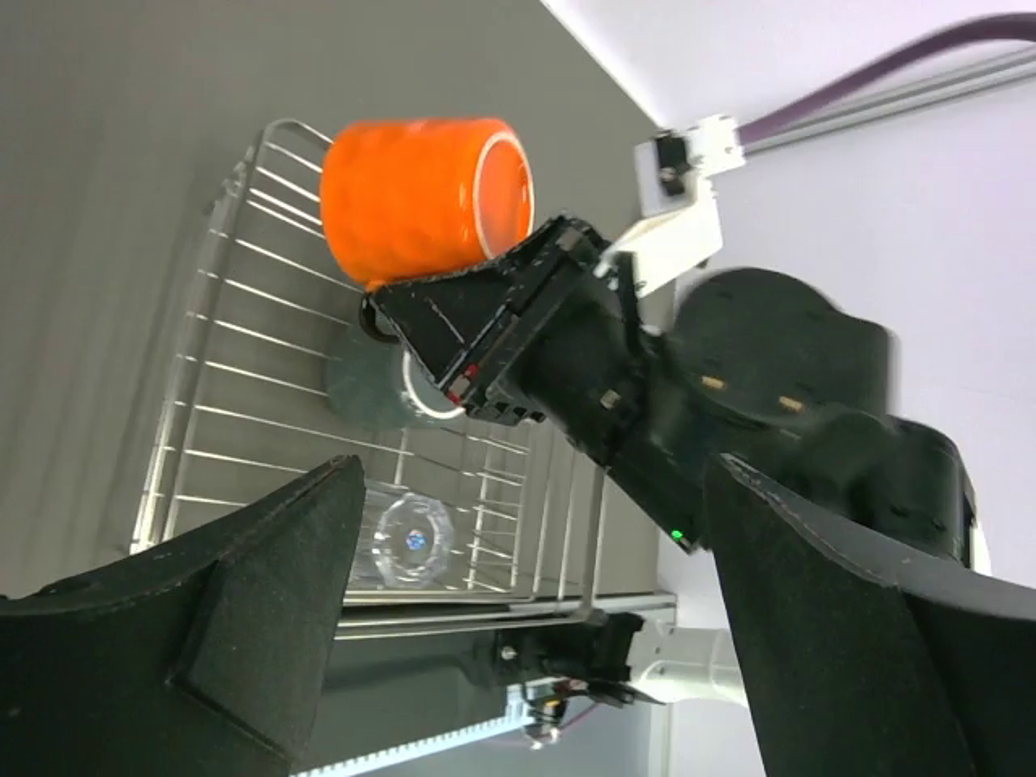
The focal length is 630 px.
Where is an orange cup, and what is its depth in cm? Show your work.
Location: (424, 195)
Edges: (321, 215), (530, 171)
Span in the image = √((530 − 321)² + (215 − 171)²) = 214 px
Actual span ≈ 10.9 cm
Depth = focal length × actual span / span in the image = 630 × 10.9 / 214 = 32.1 cm
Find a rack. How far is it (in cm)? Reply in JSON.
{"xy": [227, 405], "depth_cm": 44.9}
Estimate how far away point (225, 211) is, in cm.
45.6
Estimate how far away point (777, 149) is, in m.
1.012
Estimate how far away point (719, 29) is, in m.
0.817
